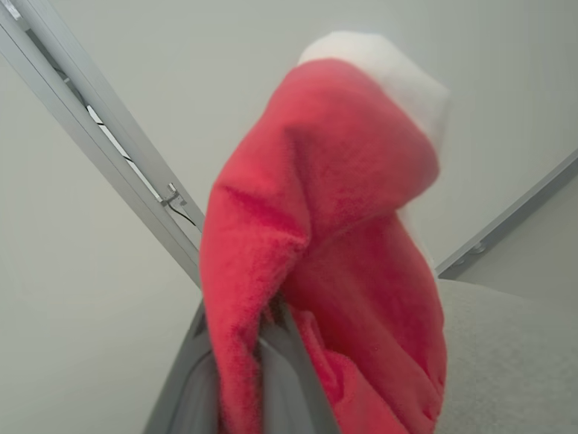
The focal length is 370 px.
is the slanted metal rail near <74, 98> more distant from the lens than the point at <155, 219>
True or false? False.
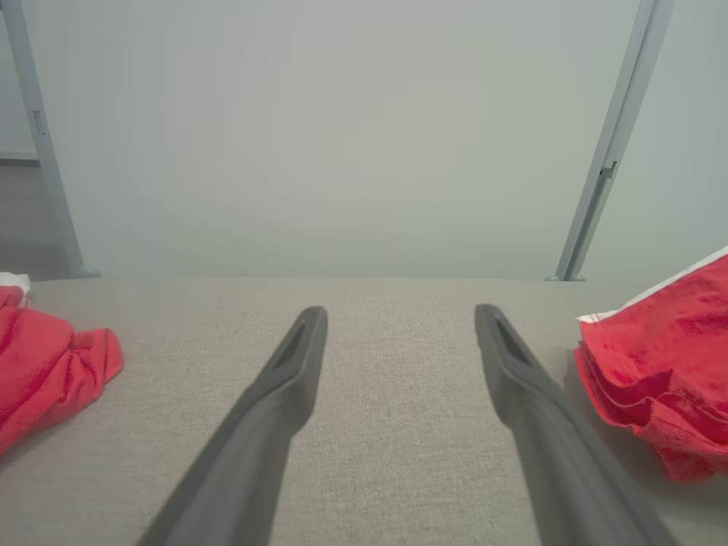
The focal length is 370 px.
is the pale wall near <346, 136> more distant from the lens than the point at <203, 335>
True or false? True.
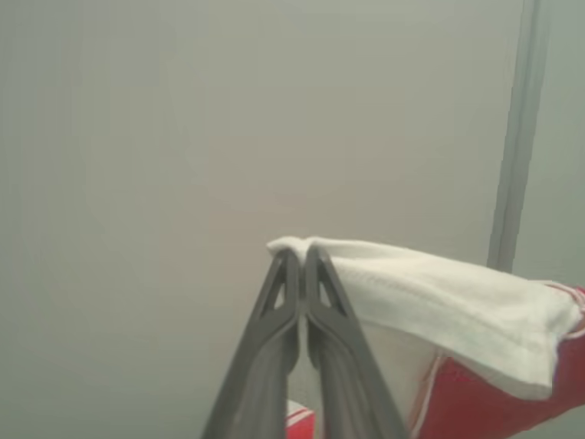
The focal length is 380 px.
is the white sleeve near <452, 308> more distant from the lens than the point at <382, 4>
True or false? False.
